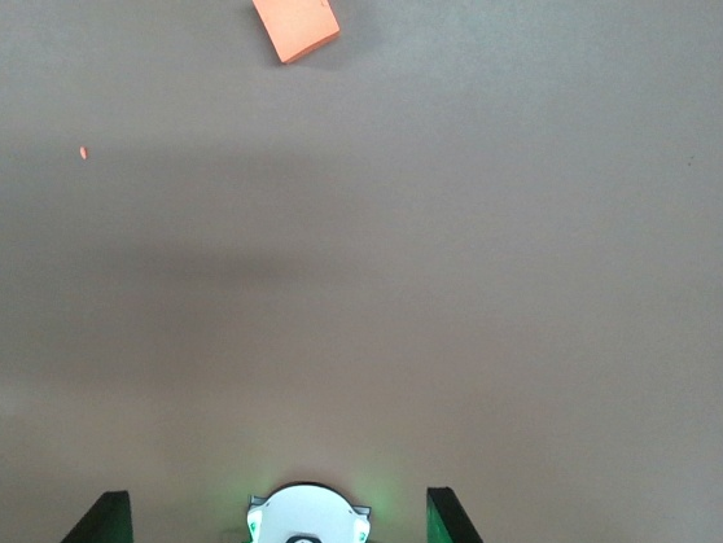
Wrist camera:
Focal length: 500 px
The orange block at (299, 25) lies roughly 17 in from the fingertips.
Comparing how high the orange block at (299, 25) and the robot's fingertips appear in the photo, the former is higher.
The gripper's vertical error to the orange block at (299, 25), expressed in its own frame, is 11 in up.
